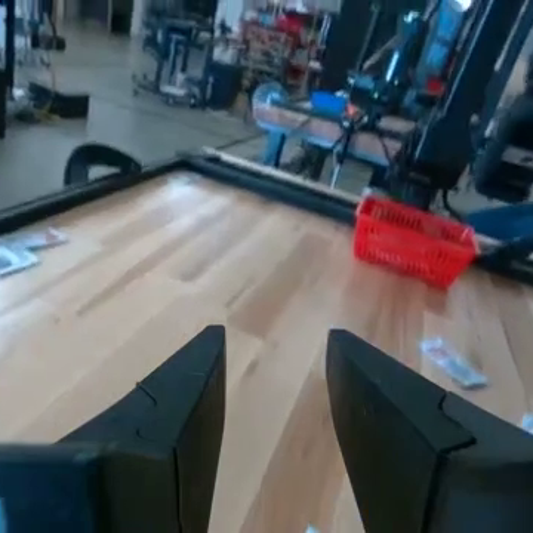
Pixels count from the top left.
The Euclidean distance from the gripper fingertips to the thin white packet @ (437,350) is 0.40 m.
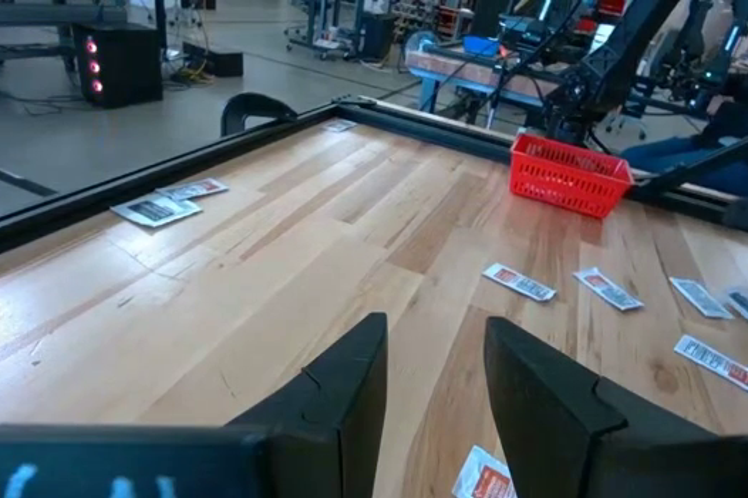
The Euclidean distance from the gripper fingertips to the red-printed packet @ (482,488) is 0.17 m.
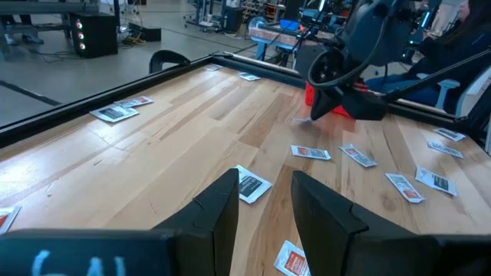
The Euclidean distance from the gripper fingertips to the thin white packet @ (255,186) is 0.22 m.
